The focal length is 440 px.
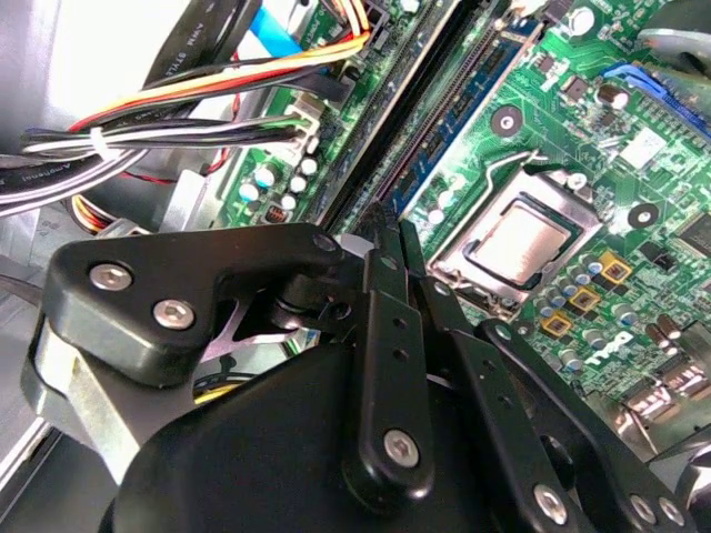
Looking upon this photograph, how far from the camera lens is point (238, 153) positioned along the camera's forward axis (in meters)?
0.187

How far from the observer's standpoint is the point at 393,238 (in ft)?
0.476

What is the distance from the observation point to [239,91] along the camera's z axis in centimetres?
11.8

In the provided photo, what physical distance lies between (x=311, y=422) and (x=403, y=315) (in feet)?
0.118

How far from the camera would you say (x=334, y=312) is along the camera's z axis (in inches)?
4.38

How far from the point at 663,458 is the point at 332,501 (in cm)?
19.4

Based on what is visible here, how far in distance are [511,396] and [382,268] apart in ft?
0.156

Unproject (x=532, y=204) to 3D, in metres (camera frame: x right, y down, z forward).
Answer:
(0.073, -0.024, 0.178)

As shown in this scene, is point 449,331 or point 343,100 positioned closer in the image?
point 449,331

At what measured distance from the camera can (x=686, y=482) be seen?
18.4cm

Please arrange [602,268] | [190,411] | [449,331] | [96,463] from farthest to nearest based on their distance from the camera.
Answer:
1. [96,463]
2. [602,268]
3. [449,331]
4. [190,411]

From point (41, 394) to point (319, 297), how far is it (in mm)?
60

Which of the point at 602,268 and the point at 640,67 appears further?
the point at 602,268

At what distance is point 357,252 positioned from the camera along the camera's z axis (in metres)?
0.135

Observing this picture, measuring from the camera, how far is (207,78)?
114 mm

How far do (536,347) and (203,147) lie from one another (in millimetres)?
186

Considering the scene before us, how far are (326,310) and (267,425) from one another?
0.046 m

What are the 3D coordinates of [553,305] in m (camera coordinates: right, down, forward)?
(0.093, 0.020, 0.205)

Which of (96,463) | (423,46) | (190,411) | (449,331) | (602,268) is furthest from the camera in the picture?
(96,463)

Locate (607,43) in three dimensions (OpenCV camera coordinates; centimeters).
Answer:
(8.7, -7.5, 15.0)

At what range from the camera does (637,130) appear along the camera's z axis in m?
0.165

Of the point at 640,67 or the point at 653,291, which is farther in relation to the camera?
the point at 653,291

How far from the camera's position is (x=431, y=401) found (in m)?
0.091
